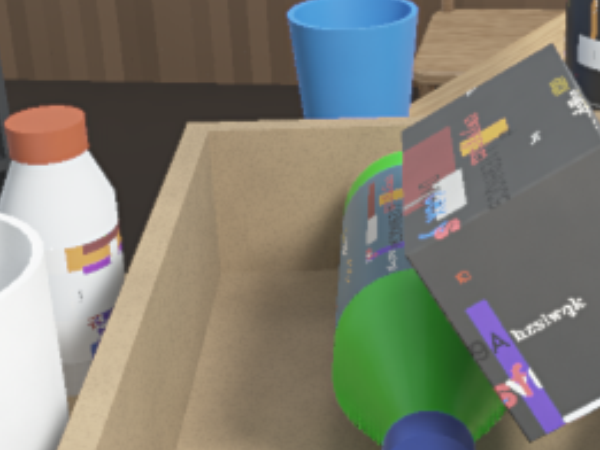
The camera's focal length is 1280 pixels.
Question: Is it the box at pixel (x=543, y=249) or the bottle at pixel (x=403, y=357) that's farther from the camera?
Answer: The bottle

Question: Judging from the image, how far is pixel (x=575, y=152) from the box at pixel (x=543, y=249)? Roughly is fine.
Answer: 28 mm

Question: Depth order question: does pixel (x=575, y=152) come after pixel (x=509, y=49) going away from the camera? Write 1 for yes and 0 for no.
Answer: 0

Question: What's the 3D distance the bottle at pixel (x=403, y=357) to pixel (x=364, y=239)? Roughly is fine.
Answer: 83 mm

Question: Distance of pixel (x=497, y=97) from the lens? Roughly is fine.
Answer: 430 mm

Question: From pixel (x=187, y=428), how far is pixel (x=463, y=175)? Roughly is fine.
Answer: 171 mm

